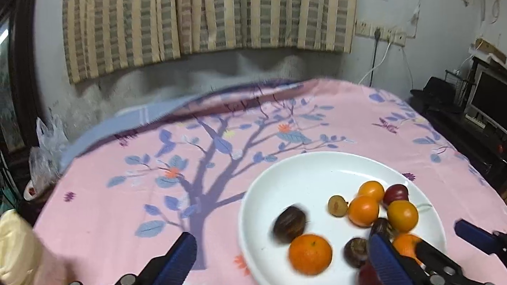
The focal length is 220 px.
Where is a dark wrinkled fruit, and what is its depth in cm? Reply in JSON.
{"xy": [290, 224], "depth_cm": 21.5}
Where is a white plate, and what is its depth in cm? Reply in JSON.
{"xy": [308, 179], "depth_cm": 30.8}
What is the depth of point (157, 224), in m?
0.244
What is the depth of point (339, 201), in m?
0.259
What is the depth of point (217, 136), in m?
0.396
